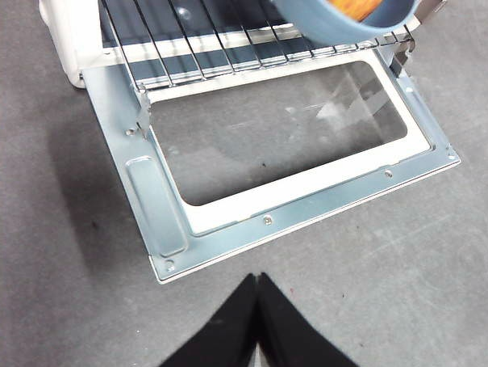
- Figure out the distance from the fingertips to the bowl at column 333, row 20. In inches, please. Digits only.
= 7.0
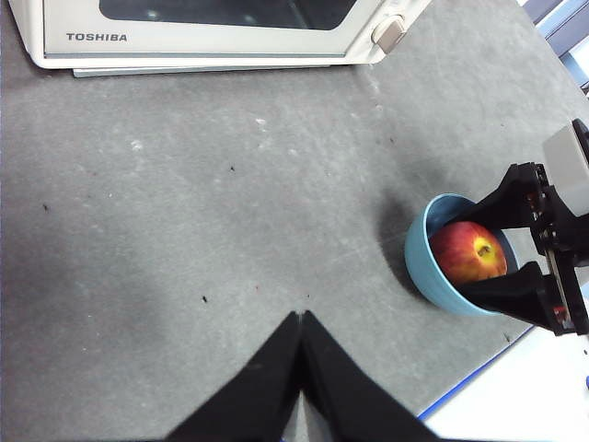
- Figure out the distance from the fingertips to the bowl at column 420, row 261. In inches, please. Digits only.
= 10.5
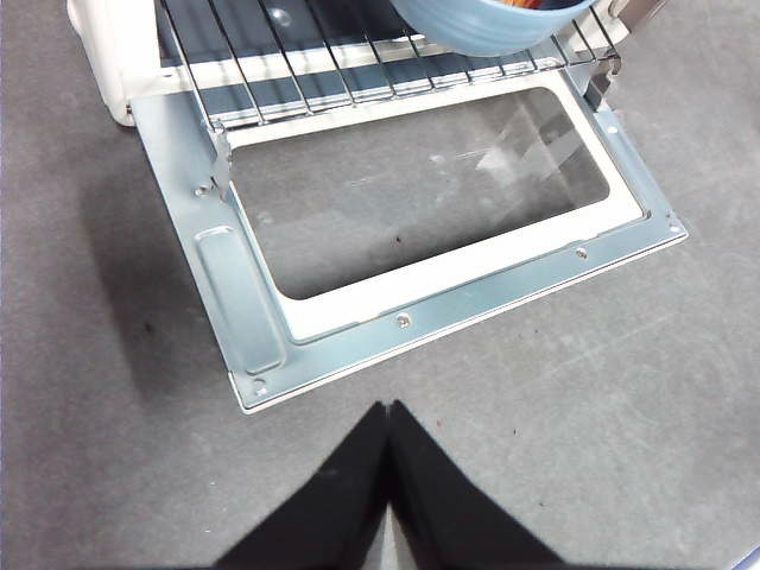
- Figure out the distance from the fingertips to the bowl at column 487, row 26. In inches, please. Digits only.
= 8.3
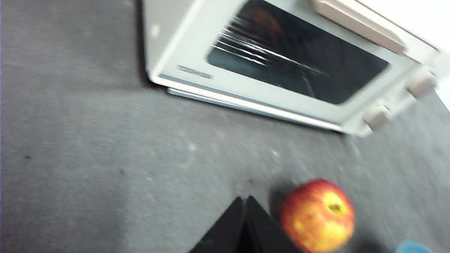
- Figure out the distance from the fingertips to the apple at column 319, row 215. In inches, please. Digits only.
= 9.3
